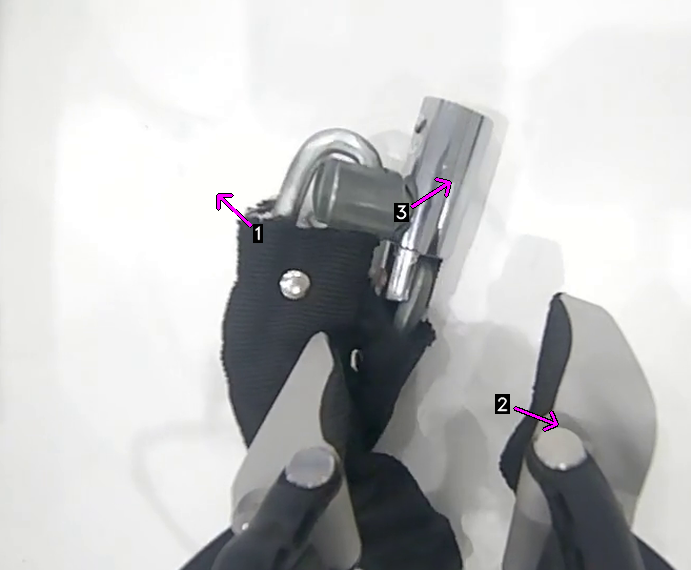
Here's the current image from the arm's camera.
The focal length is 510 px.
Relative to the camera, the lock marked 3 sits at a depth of 12.0 centimetres.
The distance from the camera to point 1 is 15.7 centimetres.
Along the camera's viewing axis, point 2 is 8.3 centimetres out.
